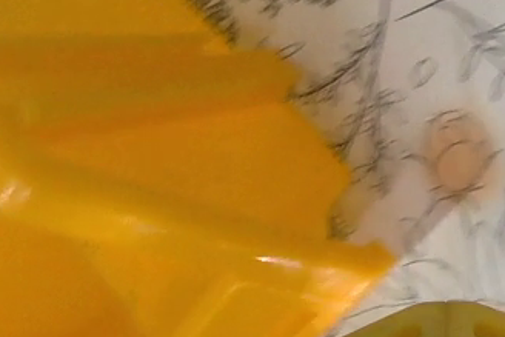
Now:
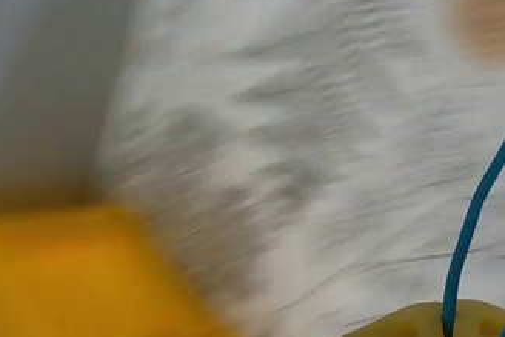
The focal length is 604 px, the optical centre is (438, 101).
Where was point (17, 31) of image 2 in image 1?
out of view
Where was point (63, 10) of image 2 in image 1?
out of view
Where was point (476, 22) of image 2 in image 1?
out of view
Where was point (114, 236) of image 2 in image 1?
out of view
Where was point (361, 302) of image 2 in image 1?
out of view
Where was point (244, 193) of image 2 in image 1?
out of view
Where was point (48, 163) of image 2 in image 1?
out of view
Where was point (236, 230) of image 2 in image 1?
out of view
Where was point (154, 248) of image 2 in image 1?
out of view
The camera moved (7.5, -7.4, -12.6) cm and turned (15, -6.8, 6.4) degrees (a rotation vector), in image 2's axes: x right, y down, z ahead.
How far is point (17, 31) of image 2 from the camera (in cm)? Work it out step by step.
In image 1: out of view, so can't triangulate
Estimated depth ≈ 27.7 cm
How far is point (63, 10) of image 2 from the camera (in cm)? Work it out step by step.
In image 1: out of view, so can't triangulate
Estimated depth ≈ 29.2 cm
